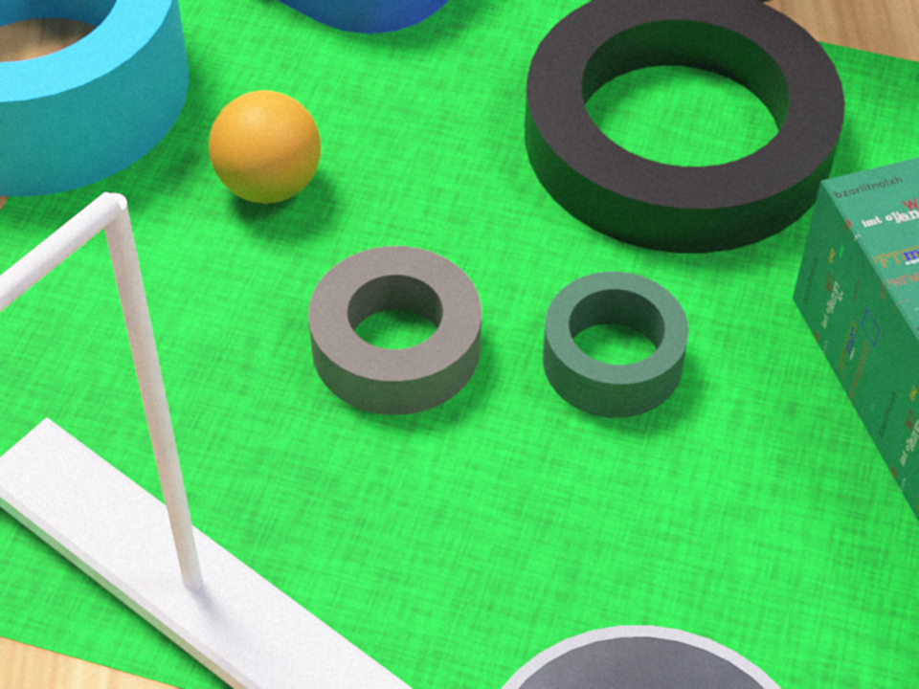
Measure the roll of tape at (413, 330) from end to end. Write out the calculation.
Actual size ≈ 5.7 cm
Opposite edges: (309, 330), (481, 330)
Apparent size = 481 - 309 = 172 px
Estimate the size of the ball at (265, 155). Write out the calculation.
Actual size ≈ 3.9 cm
Opposite edges: (265, 91), (265, 202)
Apparent size = 202 - 91 = 111 px
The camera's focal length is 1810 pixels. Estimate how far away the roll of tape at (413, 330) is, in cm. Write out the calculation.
Distance = focal length * actual size / apparent size = 1810 * 5.7 / 172 = 60.0 cm
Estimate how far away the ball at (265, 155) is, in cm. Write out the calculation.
Distance = focal length * actual size / apparent size = 1810 * 3.9 / 111 = 63.6 cm
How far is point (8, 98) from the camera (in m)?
0.62
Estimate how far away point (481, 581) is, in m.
0.56
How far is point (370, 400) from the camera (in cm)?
59.4
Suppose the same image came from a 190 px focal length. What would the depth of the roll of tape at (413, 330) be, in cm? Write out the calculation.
Distance = focal length * actual size / apparent size = 190 * 5.7 / 172 = 6.3 cm
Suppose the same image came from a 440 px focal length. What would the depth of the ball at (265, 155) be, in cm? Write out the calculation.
Distance = focal length * actual size / apparent size = 440 * 3.9 / 111 = 15.5 cm
